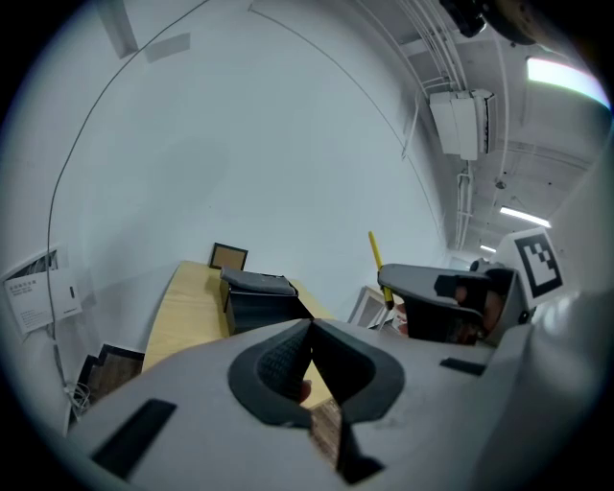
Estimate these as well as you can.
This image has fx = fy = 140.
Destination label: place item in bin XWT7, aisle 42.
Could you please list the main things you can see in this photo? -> I can see gripper jaws, a wooden table, a dark box-like object, a small framed square, a thin yellow object, a black-and-white square marker, a white wall unit, pipes, a hanging cable and ceiling lights.
Work out how far the spot at pixel (362, 243) is from the box @ (258, 298). -> 0.900 meters
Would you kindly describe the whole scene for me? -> This is a wide, fisheye view of an indoor room with a large pale wall and lit ceiling lights. A light wooden table with a dark box-like object on it stands near the wall, and the dark jaws of a gripper are in the foreground. To the right there is another device with a black-and-white square marker, with a thin yellow object beside it.
How far is the box @ (258, 298) from where the picture was taken? -> 0.417 meters
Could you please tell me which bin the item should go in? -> The item should go in bin XWT7.
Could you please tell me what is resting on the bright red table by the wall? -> The table is actually a light wood colour rather than red, and a dark box-like object is resting on it.
Give an estimate of the distance between the spot at pixel (353, 219) and the spot at pixel (249, 289). -> 0.805 meters
What is the direct line distance between the spot at pixel (219, 336) and the spot at pixel (344, 249)? -> 0.878 meters
